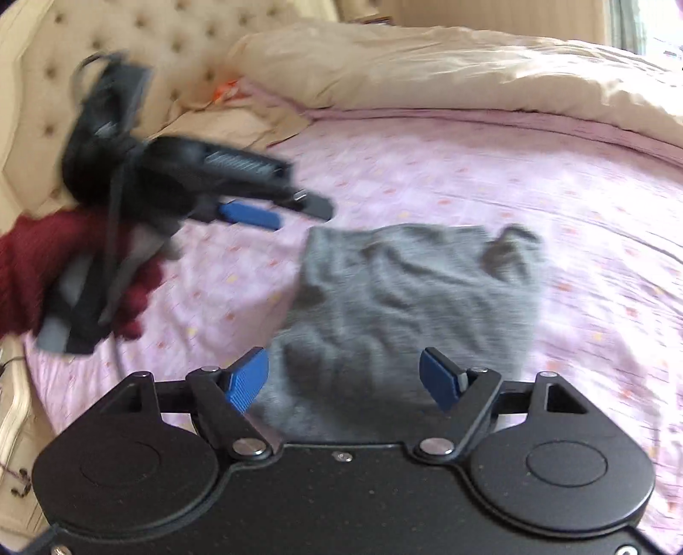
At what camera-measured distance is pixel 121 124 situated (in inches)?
5.42

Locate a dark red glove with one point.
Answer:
[26, 265]

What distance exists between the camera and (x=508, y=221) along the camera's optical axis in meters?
0.343

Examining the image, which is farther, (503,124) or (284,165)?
(503,124)

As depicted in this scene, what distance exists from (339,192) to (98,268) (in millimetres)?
372

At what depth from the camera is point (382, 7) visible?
1.524 meters

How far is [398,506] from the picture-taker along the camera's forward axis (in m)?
0.042

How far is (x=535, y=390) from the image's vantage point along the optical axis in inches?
2.95

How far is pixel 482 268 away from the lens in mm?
281

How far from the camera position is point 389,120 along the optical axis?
62.4 centimetres

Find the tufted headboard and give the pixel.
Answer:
(128, 43)

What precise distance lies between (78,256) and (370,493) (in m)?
0.194

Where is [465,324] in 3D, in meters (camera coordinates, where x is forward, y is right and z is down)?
(0.223, 0.088, 0.033)

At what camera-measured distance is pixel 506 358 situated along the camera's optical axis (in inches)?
7.86

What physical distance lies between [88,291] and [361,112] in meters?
0.674

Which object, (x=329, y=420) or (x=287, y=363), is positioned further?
(x=287, y=363)

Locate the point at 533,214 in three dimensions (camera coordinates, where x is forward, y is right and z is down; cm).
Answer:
(33.8, 23.1, -8.0)

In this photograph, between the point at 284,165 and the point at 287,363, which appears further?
the point at 287,363

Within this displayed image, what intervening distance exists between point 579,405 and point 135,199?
21.2cm
